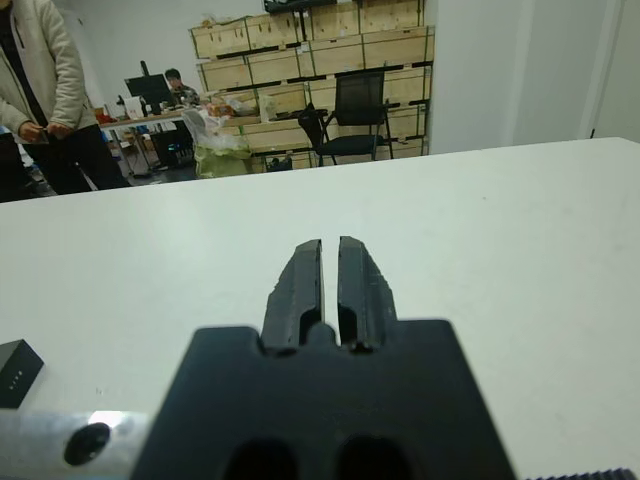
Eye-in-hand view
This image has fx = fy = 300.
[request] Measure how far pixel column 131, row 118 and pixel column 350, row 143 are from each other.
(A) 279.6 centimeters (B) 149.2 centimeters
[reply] (A)
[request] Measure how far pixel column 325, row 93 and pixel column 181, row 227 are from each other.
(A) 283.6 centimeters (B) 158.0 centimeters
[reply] (A)
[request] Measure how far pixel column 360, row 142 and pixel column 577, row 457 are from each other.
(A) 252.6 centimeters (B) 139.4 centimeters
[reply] (A)
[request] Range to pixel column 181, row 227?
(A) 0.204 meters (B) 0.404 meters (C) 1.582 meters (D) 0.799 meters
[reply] (B)
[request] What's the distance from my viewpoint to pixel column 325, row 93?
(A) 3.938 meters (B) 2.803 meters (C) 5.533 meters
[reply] (B)
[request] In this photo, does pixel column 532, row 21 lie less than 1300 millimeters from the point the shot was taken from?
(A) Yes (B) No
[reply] (B)
